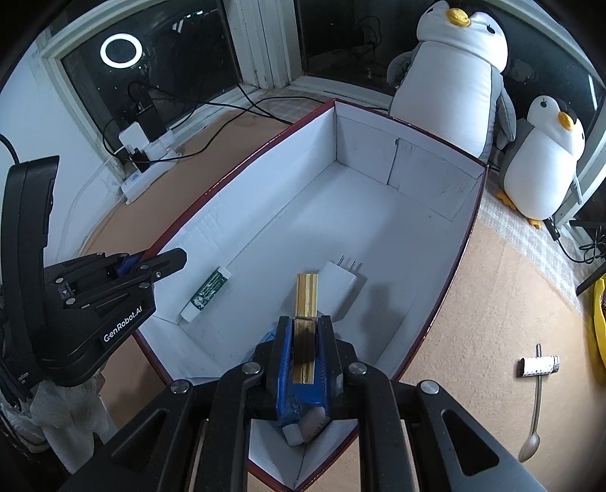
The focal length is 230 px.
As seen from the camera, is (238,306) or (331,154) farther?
(331,154)

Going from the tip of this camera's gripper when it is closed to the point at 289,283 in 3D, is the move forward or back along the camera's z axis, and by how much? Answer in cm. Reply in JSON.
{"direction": "forward", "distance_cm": 11.2}

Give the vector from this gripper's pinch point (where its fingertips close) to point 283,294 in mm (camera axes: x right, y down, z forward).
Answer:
(-22, -5, 107)

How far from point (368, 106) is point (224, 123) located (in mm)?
301

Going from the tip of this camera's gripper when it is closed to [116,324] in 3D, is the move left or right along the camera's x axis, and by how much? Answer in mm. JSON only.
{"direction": "left", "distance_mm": 97}

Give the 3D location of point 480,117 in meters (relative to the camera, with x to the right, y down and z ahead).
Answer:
(0.238, -0.196, 0.200)

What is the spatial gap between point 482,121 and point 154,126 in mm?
529

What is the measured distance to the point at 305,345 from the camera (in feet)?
0.37

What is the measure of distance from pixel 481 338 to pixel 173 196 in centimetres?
46.5

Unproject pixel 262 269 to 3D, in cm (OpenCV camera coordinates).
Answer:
(-4.5, 0.7, 25.0)

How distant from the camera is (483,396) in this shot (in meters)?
0.16

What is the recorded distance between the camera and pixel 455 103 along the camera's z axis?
0.20 meters

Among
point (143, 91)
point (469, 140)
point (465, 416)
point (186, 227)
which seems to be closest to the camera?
point (465, 416)

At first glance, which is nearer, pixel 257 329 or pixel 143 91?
pixel 257 329

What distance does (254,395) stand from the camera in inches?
2.60

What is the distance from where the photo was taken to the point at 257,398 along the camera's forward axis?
0.214 feet

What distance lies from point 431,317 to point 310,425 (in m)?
0.13

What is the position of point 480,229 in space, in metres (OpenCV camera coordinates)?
(0.240, -0.045, 0.249)

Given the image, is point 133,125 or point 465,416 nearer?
point 465,416

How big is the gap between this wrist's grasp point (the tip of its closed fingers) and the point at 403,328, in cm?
10.0

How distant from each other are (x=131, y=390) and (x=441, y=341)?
35.7 cm

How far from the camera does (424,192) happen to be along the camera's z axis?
255 mm

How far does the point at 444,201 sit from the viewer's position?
0.24 m

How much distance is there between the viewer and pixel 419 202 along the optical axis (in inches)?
10.71

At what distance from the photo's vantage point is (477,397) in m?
0.16

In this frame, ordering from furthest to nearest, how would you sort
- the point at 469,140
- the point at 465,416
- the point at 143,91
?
the point at 143,91 > the point at 469,140 > the point at 465,416

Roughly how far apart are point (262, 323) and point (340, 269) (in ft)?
0.30
